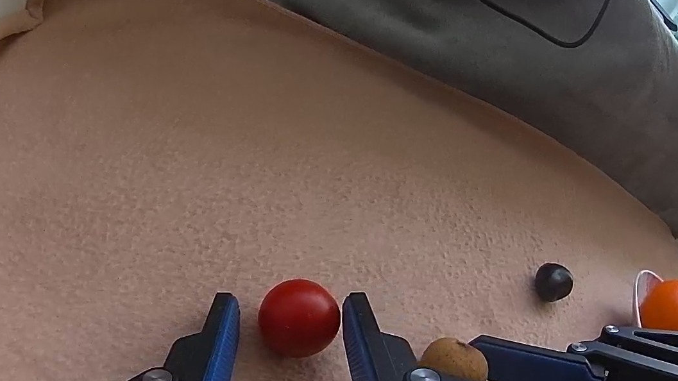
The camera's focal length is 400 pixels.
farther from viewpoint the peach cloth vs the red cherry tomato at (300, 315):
The peach cloth
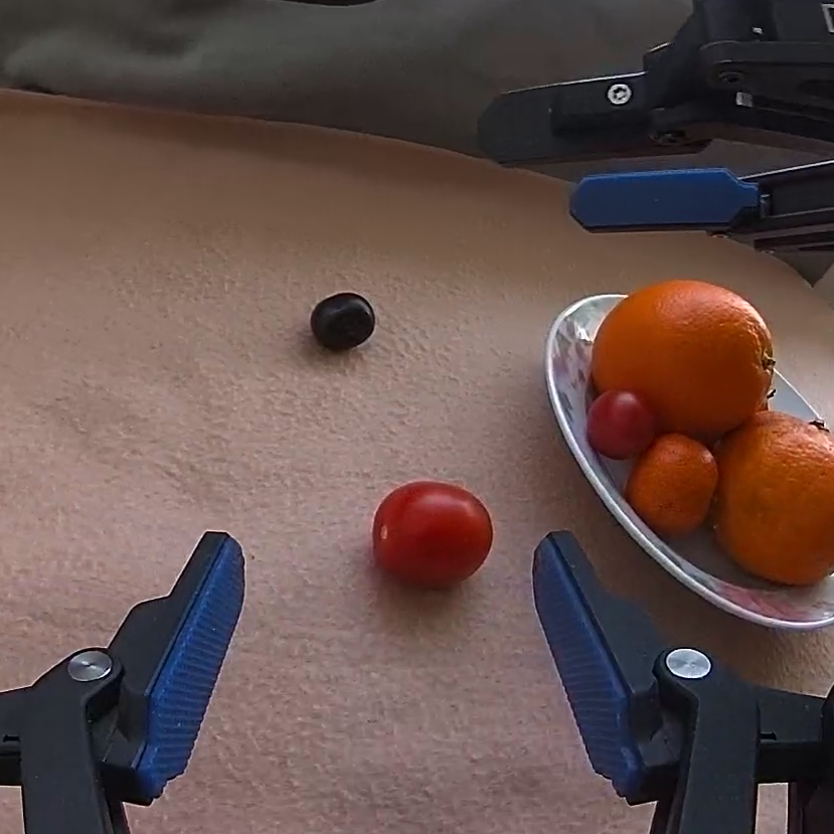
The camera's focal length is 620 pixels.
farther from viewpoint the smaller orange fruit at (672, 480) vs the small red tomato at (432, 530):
The smaller orange fruit
